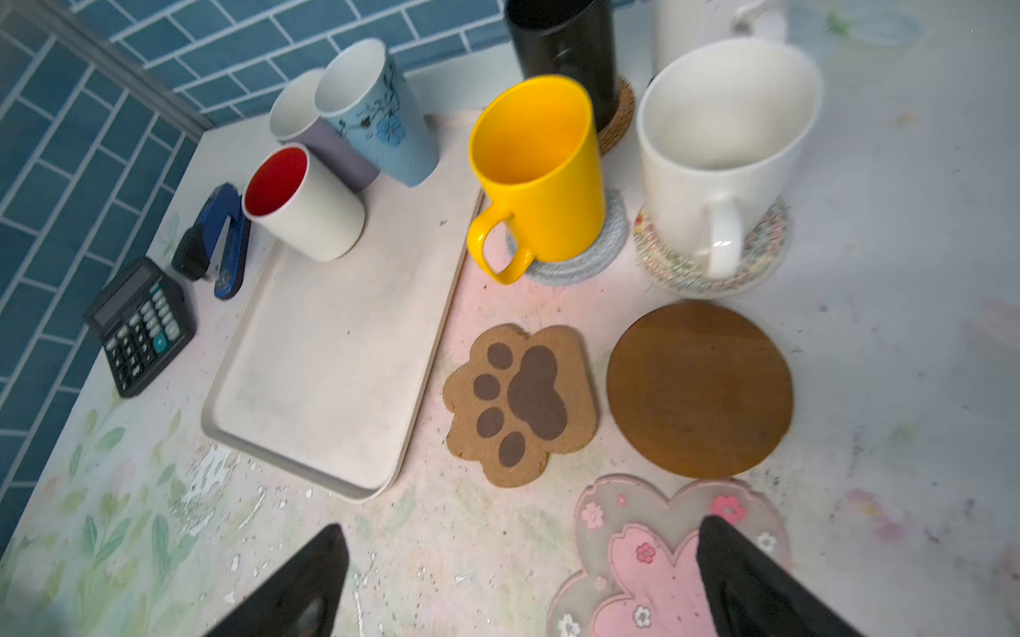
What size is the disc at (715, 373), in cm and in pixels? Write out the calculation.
Actual size ≈ 10.8 cm
Edge pixels: (638, 451), (761, 329)
Apparent size = √((761 − 638)² + (451 − 329)²) = 173 px
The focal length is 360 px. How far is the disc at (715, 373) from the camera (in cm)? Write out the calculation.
Depth = focal length × actual size ÷ apparent size = 360 × 10.8 ÷ 173 = 22.5 cm
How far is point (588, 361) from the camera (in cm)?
27.4
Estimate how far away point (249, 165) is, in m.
0.549
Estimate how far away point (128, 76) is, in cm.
58.3
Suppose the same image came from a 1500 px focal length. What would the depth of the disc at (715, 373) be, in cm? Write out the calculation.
Depth = focal length × actual size ÷ apparent size = 1500 × 10.8 ÷ 173 = 93.6 cm
